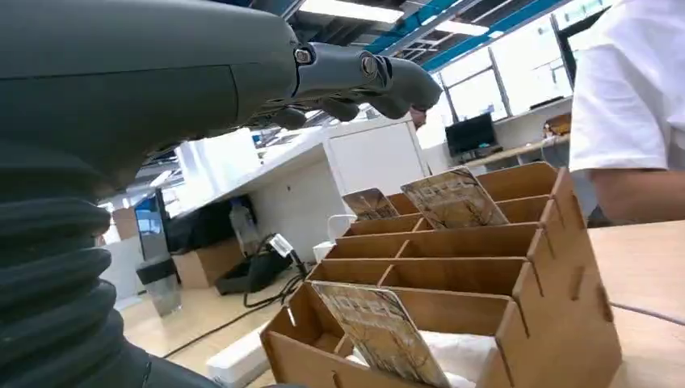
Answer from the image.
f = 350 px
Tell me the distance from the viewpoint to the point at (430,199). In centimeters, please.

22.1cm, roughly.

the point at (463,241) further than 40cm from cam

No

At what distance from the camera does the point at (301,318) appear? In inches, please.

Roughly 11.7in.

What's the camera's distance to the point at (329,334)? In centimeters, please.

30.3cm or so.

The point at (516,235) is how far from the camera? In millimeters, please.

That's 191mm.

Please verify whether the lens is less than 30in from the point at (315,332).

Yes

